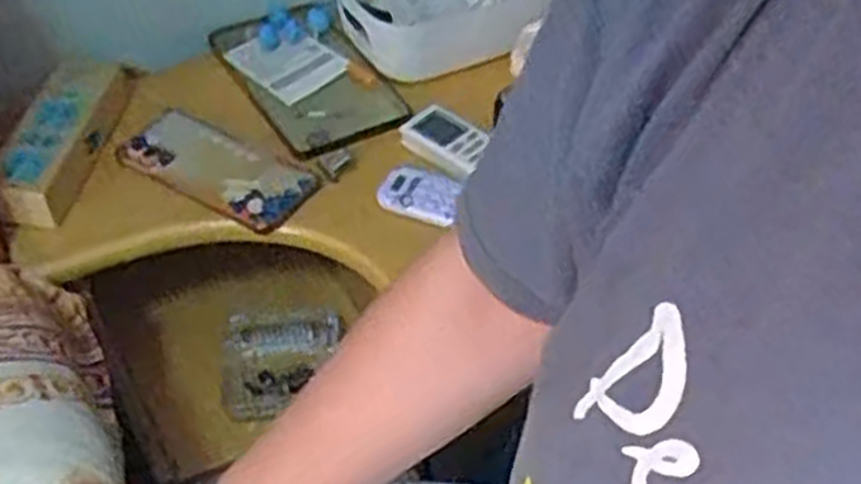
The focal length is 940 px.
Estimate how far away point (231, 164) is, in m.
0.774
